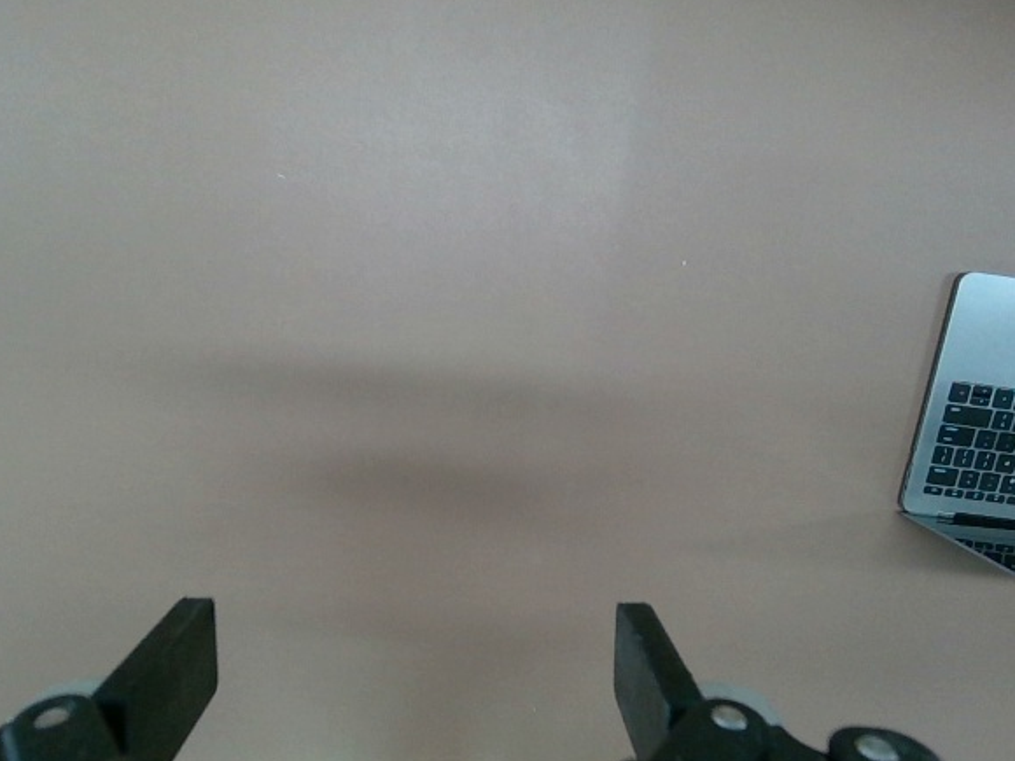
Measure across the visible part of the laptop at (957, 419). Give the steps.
Actual size ~ 21.5 cm
Opposite edges: (957, 280), (957, 541)
Size in the image = 541 - 280 = 261 px
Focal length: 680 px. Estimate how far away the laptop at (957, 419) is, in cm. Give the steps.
Distance = focal length * actual size / size in the image = 680 * 21.5 / 261 = 56.0 cm
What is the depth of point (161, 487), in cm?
57.2
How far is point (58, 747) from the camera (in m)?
0.097
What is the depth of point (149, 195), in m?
0.532
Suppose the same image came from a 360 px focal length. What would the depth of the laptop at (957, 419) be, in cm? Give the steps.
Distance = focal length * actual size / size in the image = 360 * 21.5 / 261 = 29.7 cm
